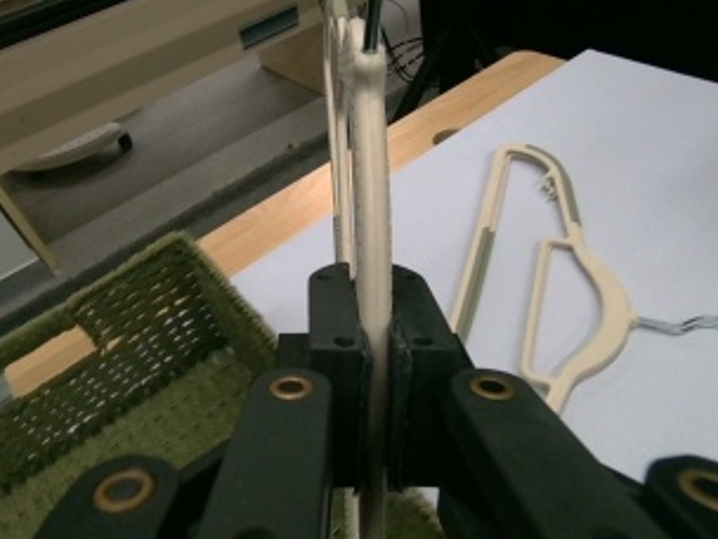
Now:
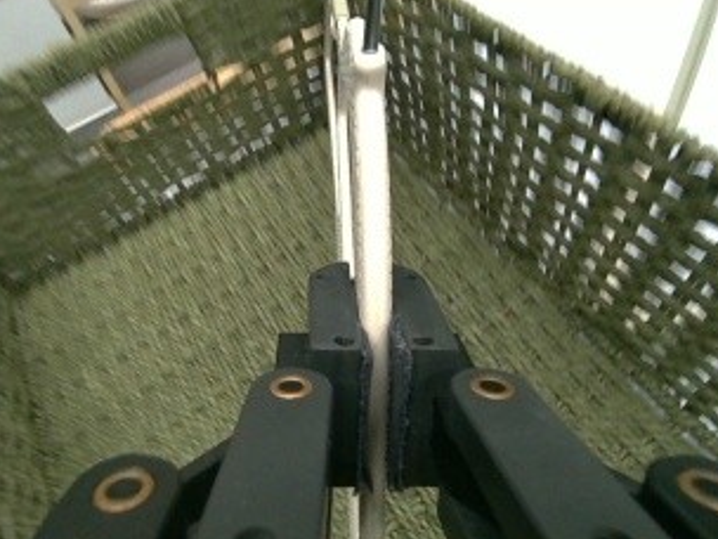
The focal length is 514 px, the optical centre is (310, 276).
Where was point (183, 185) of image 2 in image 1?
[83, 422]
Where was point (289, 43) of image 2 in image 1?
[164, 309]
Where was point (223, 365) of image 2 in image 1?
out of view
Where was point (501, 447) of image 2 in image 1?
on the gripper
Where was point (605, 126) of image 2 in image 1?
hidden
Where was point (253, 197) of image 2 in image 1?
[143, 429]
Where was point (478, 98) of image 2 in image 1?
hidden
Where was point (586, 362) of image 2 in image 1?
out of view
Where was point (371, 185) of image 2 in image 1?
moved
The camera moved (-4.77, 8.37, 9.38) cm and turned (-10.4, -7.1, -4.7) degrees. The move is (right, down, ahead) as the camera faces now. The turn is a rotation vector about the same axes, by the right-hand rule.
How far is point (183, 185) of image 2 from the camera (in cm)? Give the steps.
In image 1: (83, 422)
Lens distortion: small
Corrected for the turn = (83, 422) rotated by (10.4, 7.1, 4.7) degrees = (155, 306)
Parallax in y = 306 - 185 = 121 px
Pixels from centre = 306 - 276 = 30 px
Depth = (focal length · move down - pixels from centre · move ahead) / parallax = (514 · 8.37 - 30 · 9.38) / 121 = (4302.18 - 281.4) / 121 = 4020.78 / 121 = 33.2 cm
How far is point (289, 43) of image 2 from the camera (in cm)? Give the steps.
In image 1: (164, 309)
Lens distortion: small
Corrected for the turn = (164, 309) rotated by (10.4, 7.1, 4.7) degrees = (232, 206)
Parallax in y = 206 - 43 = 163 px
Pixels from centre = 206 - 276 = -70 px
Depth = (focal length · move down - pixels from centre · move ahead) / parallax = (514 · 8.37 - (-70) · 9.38) / 163 = (4302.18 - (-656.6)) / 163 = 4958.78 / 163 = 30.4 cm
